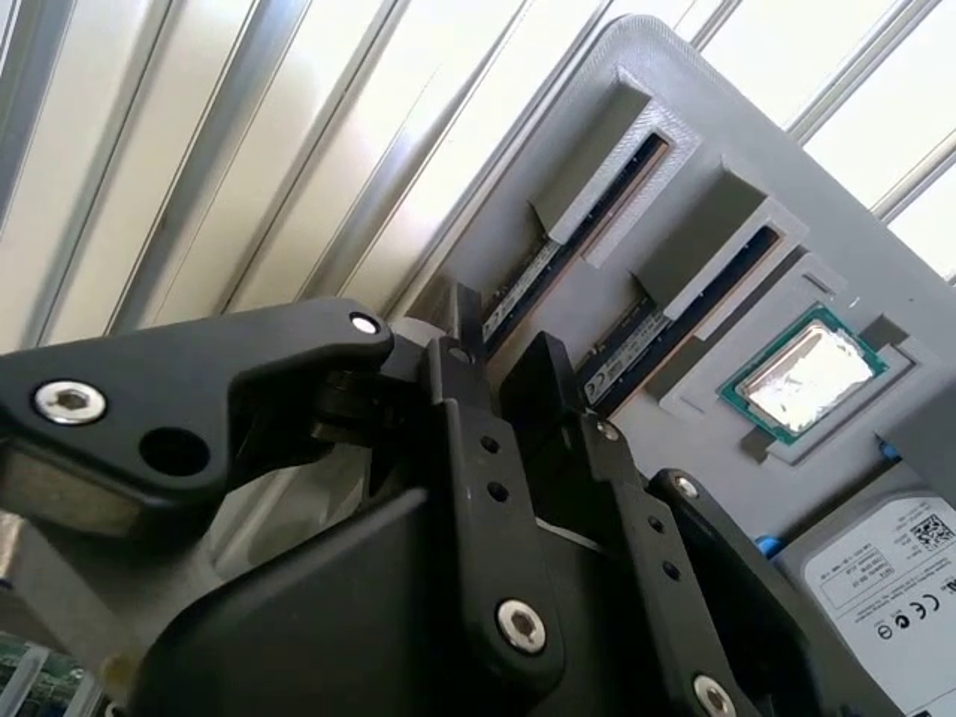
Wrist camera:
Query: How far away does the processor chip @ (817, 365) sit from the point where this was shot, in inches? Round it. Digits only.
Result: 7
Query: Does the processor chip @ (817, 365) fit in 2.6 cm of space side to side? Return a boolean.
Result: False
